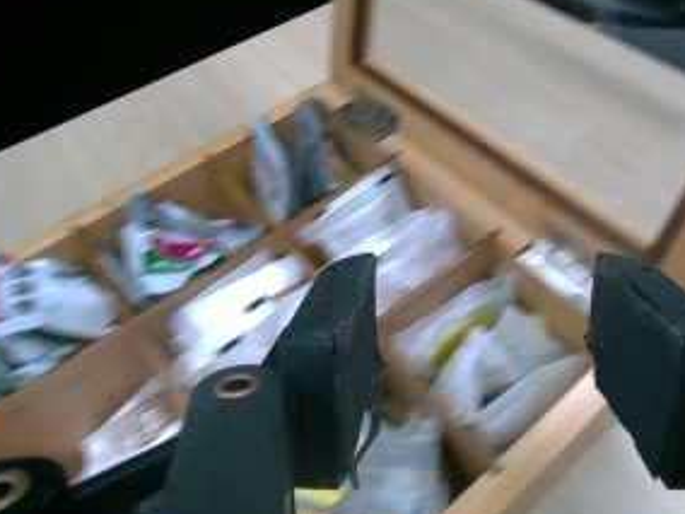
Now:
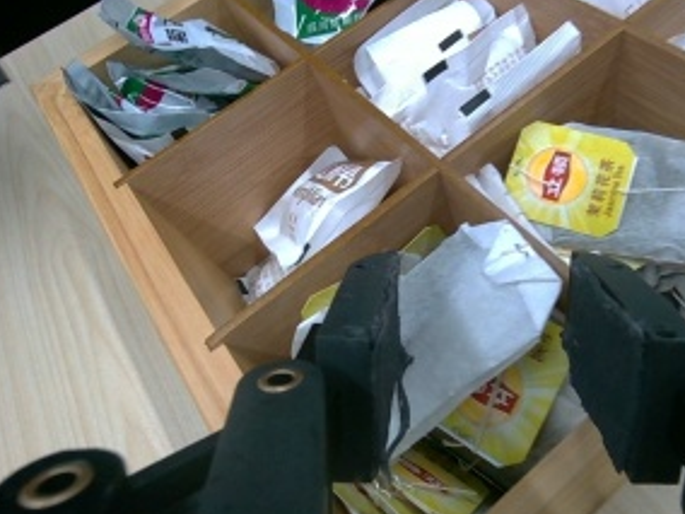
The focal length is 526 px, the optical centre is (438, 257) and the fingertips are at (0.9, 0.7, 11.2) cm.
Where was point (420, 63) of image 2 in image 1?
[228, 325]
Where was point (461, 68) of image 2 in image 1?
[254, 339]
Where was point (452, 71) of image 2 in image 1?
[246, 342]
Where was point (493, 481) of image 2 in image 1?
out of view
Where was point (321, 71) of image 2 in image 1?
[141, 336]
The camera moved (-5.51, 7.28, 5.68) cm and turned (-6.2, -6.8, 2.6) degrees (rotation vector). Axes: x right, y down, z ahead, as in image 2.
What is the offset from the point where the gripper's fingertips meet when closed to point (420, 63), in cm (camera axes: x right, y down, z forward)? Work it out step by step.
Match in image 1: (228, 325)
Lens distortion: small
With the camera's turn undone = (228, 325) rotated by (6.2, 6.8, -2.6) degrees = (301, 274)
Shift in y = 274 − 63 = 211 px
Pixels from centre = 274 − 257 = 17 px
Depth = (focal length × move down − pixels from centre × move ahead) / shift = (526 × 7.28 − 17 × 5.68) / 211 = (3829.28 − 96.56) / 211 = 3732.72 / 211 = 17.7 cm
Right of the camera = (x − centre x) × depth / focal length = (420 − 438) × 17.7 / 526 = -0.6 cm
Down from the camera = (y − centre y) × depth / focal length = (63 − 257) × 17.7 / 526 = -6.5 cm
Offset = (right, down, depth) − fingertips = (-0.6, -6.5, 17.7) − (0.9, 0.7, 11.2) = (-1.5, -7.2, 6.5) cm
Between the fingers? no
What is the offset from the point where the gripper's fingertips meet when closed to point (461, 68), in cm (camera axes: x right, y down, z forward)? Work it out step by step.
Match in image 1: (254, 339)
Lens distortion: small
With the camera's turn undone = (254, 339) rotated by (6.2, 6.8, -2.6) degrees = (326, 286)
Shift in y = 286 − 68 = 218 px
Pixels from centre = 286 − 257 = 29 px
Depth = (focal length × move down − pixels from centre × move ahead) / shift = (526 × 7.28 − 29 × 5.68) / 218 = (3829.28 − 164.72) / 218 = 3664.56 / 218 = 16.8 cm
Right of the camera = (x − centre x) × depth / focal length = (461 − 438) × 16.8 / 526 = 0.7 cm
Down from the camera = (y − centre y) × depth / focal length = (68 − 257) × 16.8 / 526 = -6.0 cm
Offset = (right, down, depth) − fingertips = (0.7, -6.0, 16.8) − (0.9, 0.7, 11.2) = (-0.2, -6.7, 5.6) cm
Between the fingers? no
